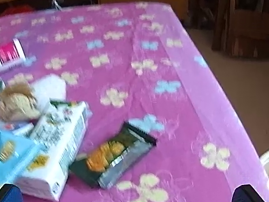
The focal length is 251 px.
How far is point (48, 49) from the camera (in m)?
0.499
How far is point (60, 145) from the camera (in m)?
0.244
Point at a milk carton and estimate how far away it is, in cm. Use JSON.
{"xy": [60, 153], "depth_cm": 23.7}
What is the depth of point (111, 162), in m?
0.243
